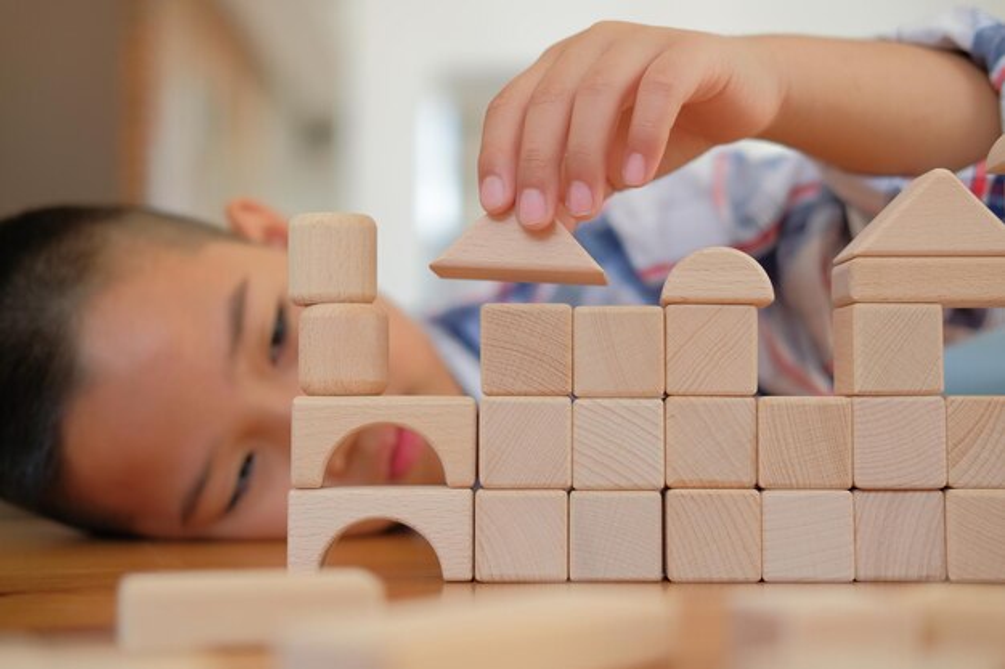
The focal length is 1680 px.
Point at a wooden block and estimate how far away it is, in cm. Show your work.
Position in the image: (233, 605)
Endpoints: (117, 618), (381, 589)
Span in pixels = √((381 − 117)² + (618 − 589)²) = 266 px
True span ≈ 6.7 cm
Depth = focal length × true span ÷ span in pixels = 1680 × 6.7 ÷ 266 = 42.3 cm
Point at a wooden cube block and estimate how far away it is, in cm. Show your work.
Position in the image: (888, 350)
Endpoints: (834, 350), (941, 348)
Span in pixels = √((941 − 834)² + (350 − 348)²) = 107 px
True span ≈ 3.4 cm
Depth = focal length × true span ÷ span in pixels = 1680 × 3.4 ÷ 107 = 53.4 cm
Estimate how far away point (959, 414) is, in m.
0.525
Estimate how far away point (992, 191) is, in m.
0.705
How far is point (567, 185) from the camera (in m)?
0.570
